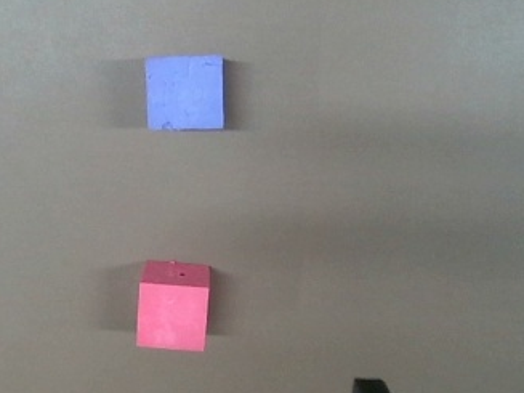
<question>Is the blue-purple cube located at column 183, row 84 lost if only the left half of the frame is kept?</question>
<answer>no</answer>
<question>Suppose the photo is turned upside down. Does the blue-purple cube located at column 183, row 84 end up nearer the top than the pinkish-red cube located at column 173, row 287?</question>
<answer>no</answer>
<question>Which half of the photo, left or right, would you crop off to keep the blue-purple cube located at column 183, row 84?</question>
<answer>right</answer>
